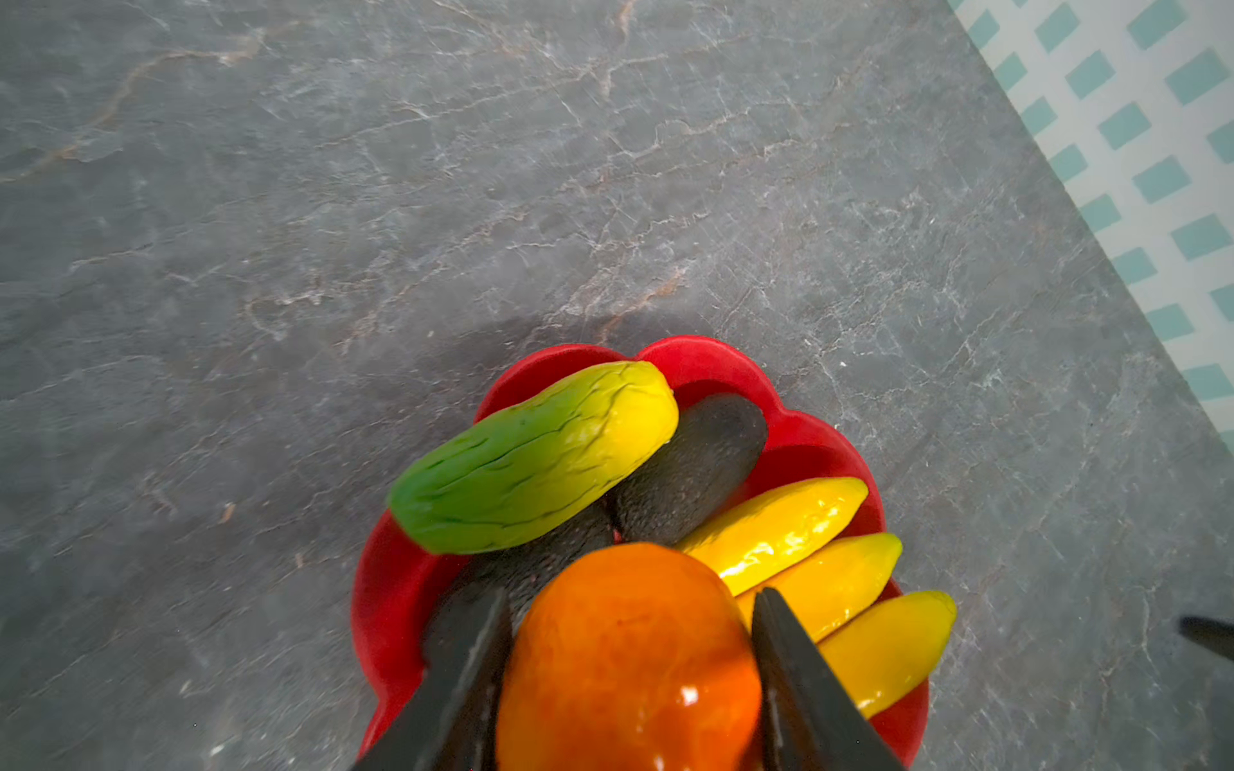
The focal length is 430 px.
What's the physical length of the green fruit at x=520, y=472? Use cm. 11.6 cm
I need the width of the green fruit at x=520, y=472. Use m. 0.049 m
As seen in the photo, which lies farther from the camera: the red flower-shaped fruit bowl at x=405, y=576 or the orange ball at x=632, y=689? the red flower-shaped fruit bowl
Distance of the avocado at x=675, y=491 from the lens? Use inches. 8.2 in
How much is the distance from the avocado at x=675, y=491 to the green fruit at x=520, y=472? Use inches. 3.2 in
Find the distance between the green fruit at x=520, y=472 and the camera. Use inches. 6.5 in
